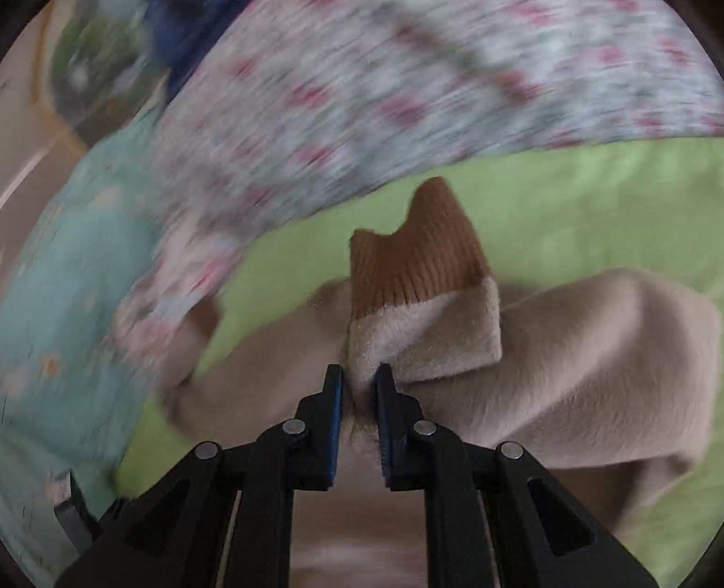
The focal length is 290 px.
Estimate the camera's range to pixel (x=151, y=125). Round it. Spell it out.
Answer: Forty-two centimetres.
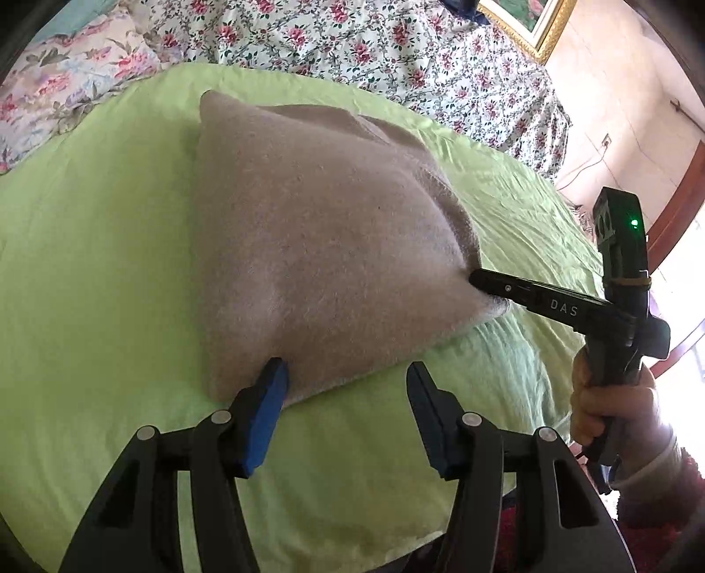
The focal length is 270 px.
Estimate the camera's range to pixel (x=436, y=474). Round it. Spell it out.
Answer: Twelve centimetres.
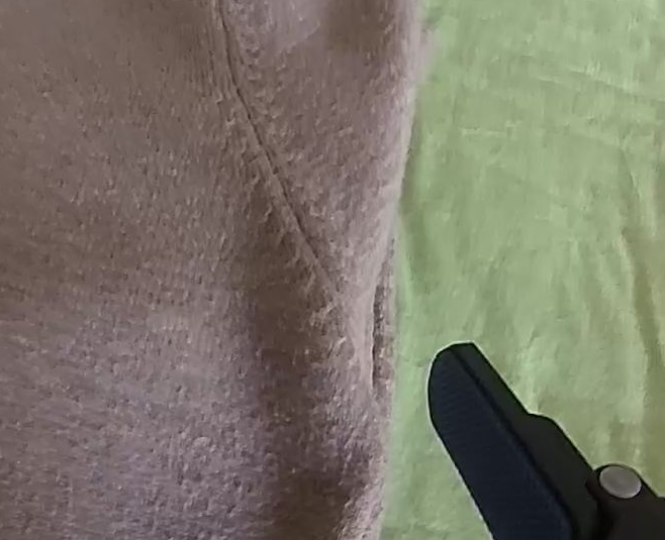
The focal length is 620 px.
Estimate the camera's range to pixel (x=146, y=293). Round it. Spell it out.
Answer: Sixteen centimetres.
